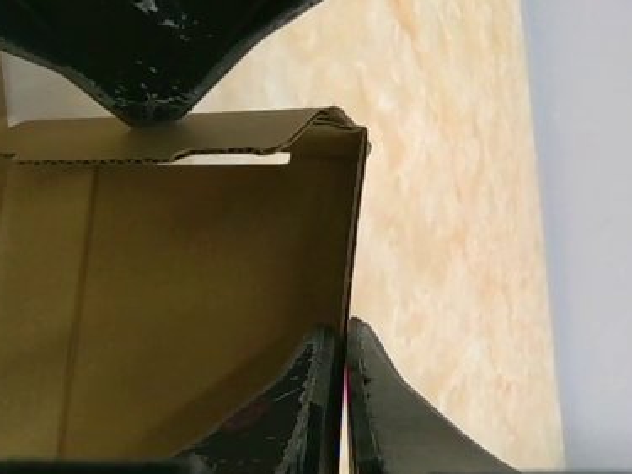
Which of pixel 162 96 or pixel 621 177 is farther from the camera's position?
pixel 621 177

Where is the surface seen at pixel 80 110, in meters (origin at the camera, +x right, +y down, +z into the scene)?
(-0.066, -0.035, 0.189)

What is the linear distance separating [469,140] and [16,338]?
1.154ft

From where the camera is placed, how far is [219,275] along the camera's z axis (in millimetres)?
160

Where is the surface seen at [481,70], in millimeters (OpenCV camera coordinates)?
(120, -121, 476)

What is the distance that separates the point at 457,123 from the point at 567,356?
14.72 inches

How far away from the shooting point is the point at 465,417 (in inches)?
17.83

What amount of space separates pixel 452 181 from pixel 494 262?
108mm

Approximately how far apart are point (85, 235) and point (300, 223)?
2.28 inches

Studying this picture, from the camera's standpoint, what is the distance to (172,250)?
0.538 feet

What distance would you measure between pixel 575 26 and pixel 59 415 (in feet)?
1.76

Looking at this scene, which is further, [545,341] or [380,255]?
[545,341]

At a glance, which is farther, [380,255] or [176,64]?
[380,255]

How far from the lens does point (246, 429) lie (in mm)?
88

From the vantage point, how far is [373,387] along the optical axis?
104 mm

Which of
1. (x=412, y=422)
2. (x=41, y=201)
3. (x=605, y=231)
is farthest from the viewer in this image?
(x=605, y=231)

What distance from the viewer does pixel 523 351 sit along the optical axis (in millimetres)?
581

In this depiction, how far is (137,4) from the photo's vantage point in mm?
104

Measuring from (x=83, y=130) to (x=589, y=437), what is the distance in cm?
71.4

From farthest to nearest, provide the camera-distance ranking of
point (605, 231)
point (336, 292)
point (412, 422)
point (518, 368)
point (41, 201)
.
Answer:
point (605, 231)
point (518, 368)
point (41, 201)
point (336, 292)
point (412, 422)

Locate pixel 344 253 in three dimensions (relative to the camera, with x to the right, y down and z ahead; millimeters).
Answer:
(7, 4, 147)

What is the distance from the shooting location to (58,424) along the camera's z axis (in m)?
0.17

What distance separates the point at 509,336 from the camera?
1.785 ft
